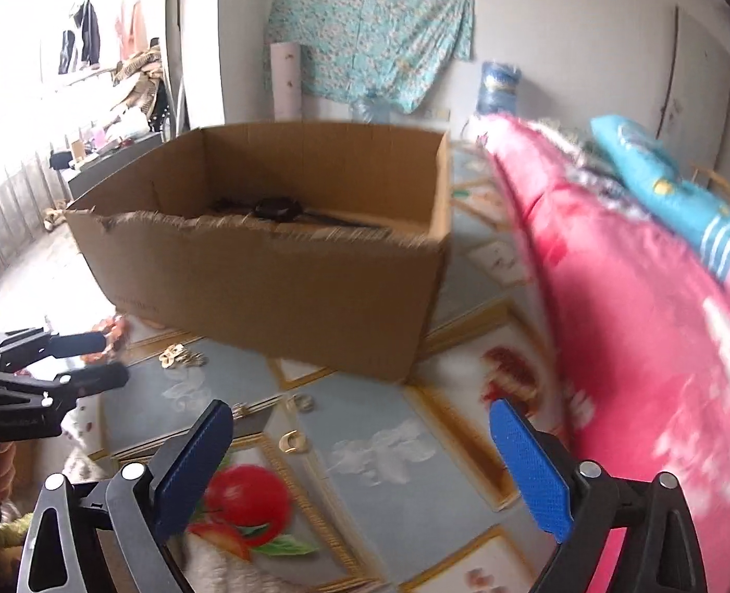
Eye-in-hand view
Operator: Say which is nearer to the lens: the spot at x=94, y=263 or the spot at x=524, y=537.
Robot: The spot at x=524, y=537.
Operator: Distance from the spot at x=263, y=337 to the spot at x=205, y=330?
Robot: 5.3 cm.
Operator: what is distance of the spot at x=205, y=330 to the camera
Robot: 21.7 cm.
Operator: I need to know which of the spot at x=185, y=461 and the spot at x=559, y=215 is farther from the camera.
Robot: The spot at x=559, y=215.
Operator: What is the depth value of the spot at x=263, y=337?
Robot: 20.6 cm.
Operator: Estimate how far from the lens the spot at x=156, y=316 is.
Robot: 22.5 cm.
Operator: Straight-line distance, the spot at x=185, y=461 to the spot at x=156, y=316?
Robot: 20.5 cm.
